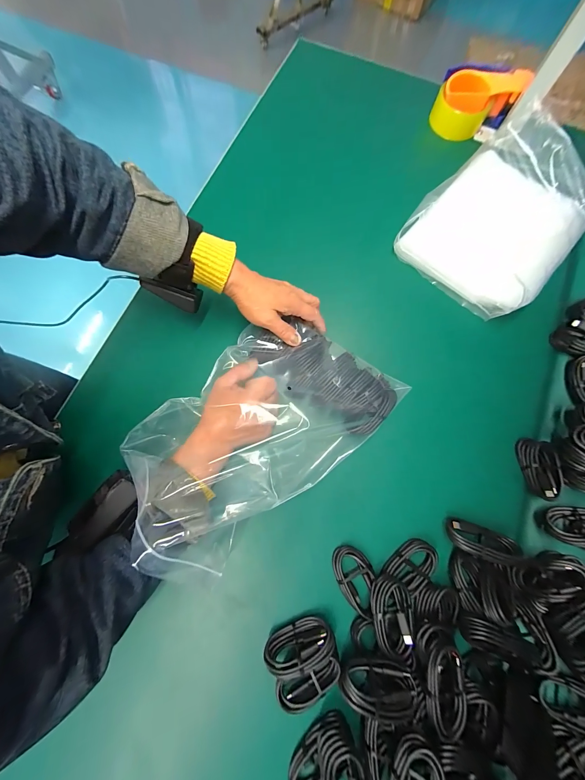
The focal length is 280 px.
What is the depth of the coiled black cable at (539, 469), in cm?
35.9
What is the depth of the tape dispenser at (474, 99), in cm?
49.8
